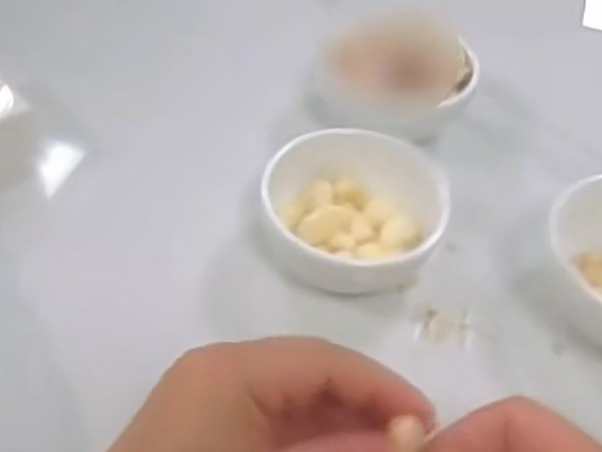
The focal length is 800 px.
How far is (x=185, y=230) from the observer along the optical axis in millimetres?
444

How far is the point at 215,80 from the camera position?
1.842ft

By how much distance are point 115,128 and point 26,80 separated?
82 mm

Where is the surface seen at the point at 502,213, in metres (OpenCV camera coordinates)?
(0.111, -0.008, 0.466)

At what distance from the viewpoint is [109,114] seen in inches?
20.38

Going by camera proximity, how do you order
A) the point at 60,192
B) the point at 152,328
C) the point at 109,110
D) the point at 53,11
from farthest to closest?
the point at 53,11 > the point at 109,110 > the point at 60,192 > the point at 152,328

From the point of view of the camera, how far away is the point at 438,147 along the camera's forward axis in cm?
49.1

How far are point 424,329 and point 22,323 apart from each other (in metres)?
0.200

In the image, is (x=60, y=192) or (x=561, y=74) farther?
(x=561, y=74)

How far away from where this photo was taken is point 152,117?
521 mm

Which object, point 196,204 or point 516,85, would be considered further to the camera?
point 516,85

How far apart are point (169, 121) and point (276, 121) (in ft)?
0.231

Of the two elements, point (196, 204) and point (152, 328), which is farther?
point (196, 204)

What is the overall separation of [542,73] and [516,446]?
1.324 ft

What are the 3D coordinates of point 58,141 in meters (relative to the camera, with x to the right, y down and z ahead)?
(-0.150, -0.052, 0.482)

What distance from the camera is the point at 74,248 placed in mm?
428

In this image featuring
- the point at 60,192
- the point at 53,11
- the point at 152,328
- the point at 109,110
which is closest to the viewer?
the point at 152,328

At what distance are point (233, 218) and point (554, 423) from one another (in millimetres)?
221

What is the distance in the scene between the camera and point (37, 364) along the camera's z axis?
38.4 cm

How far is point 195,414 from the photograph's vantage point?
0.838ft

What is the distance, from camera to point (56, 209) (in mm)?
442

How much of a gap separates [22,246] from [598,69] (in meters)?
0.440

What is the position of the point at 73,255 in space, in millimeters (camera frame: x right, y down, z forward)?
(-123, 16, 425)
